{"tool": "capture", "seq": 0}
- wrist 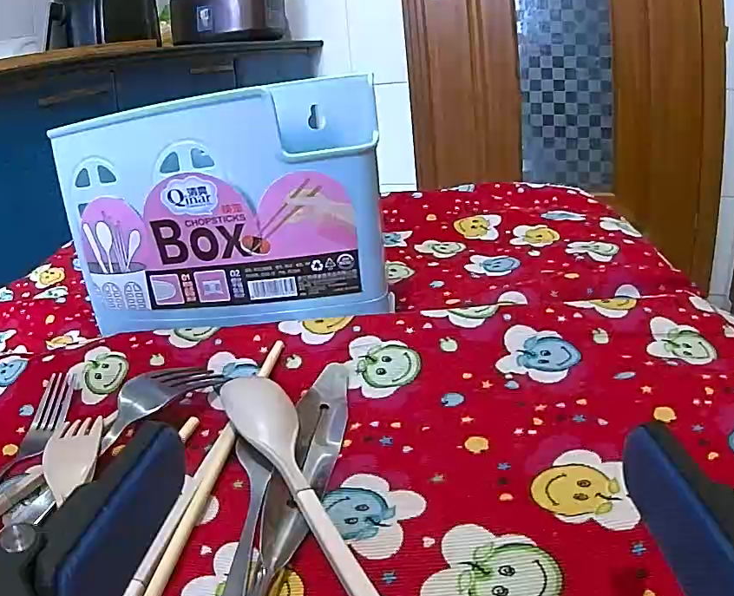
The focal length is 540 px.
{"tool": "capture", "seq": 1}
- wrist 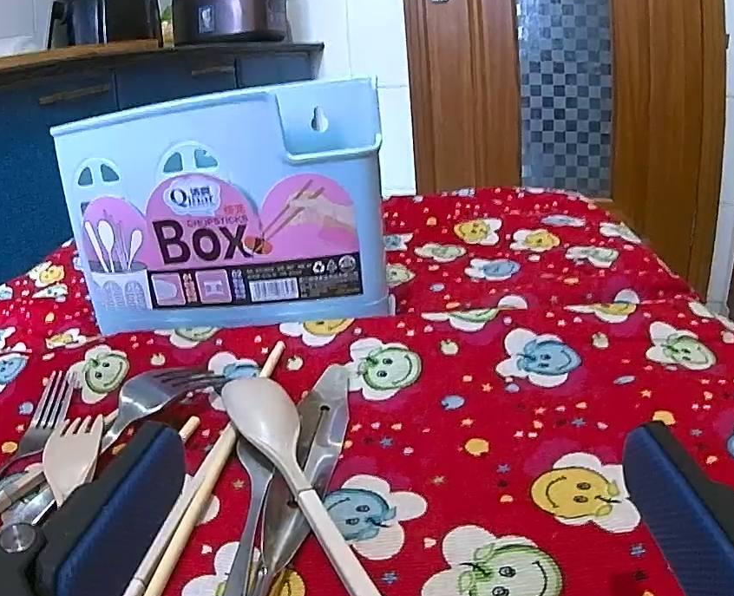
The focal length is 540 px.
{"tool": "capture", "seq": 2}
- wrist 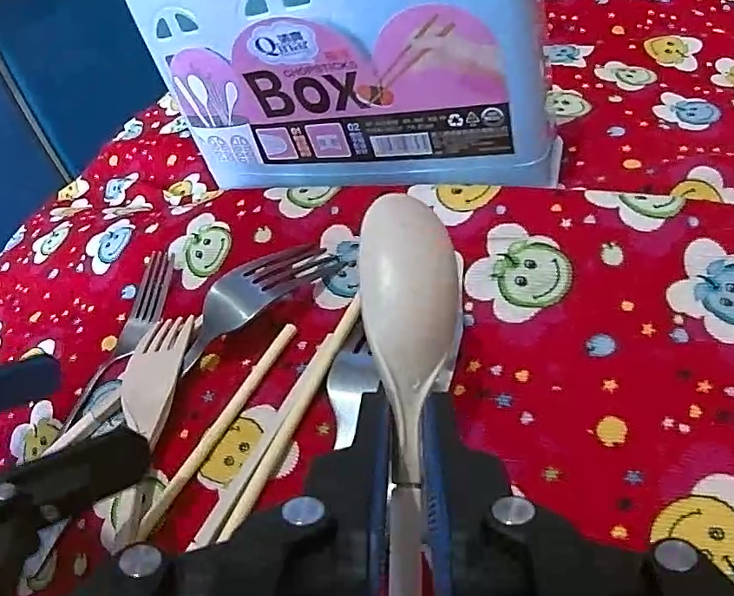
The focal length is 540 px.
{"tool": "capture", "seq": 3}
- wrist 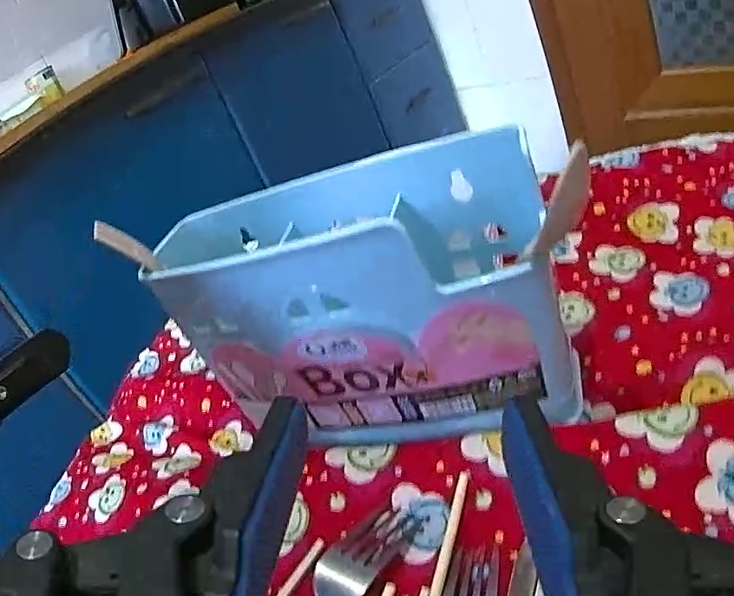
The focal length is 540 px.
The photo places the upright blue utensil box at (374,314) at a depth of 21 cm.
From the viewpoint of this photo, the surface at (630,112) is 120 cm away.
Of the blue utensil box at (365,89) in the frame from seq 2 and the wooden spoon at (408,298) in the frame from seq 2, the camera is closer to the wooden spoon.
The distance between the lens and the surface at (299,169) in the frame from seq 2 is 25 cm.
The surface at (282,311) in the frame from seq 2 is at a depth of 21 cm.
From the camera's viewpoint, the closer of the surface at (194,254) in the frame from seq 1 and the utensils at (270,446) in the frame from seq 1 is the utensils at (270,446) in the frame from seq 1.
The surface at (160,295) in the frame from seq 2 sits 24 cm from the camera.
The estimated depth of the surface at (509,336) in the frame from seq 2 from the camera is 17 cm.
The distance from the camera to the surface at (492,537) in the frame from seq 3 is 21 cm.
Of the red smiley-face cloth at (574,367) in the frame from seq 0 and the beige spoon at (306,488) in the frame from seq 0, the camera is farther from the red smiley-face cloth.
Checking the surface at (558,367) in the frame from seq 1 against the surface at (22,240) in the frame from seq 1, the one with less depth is the surface at (558,367) in the frame from seq 1.
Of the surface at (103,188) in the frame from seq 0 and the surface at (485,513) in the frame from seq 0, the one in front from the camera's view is the surface at (485,513) in the frame from seq 0.
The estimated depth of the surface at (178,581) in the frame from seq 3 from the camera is 6 cm.
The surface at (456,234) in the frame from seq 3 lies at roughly 26 cm from the camera.
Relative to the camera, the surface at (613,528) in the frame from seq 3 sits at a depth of 7 cm.
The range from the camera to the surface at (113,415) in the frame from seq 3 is 42 cm.
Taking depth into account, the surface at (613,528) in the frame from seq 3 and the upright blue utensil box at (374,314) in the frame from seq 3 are 15 cm apart.
